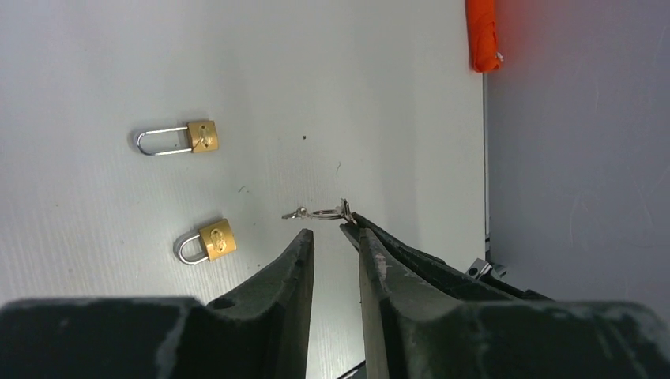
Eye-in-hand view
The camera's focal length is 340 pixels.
**Question:** If fog creeps into the image from the top edge, which of the padlock near (203, 138) or the lock near (215, 236) is swallowed first?
**Answer:** The padlock.

**Question:** Which side of the photo, top or bottom, should a crop start from so that the lock near (215, 236) disappears before the padlock near (203, 138)?
**Answer:** Bottom.

**Question:** Sweeping your eyes across from the right edge, would the padlock near (203, 138) be seen after or before the midpoint?
**Answer:** After.

